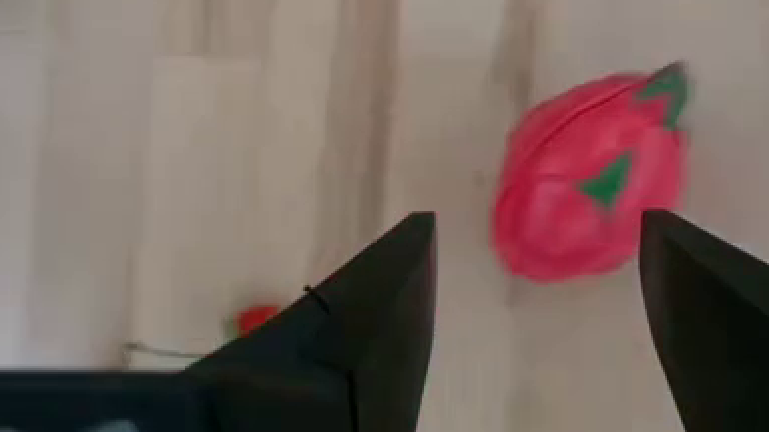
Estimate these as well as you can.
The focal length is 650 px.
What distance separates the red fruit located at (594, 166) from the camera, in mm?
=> The range from the camera to the red fruit located at (594, 166) is 166 mm.
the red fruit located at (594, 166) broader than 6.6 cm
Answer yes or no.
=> no
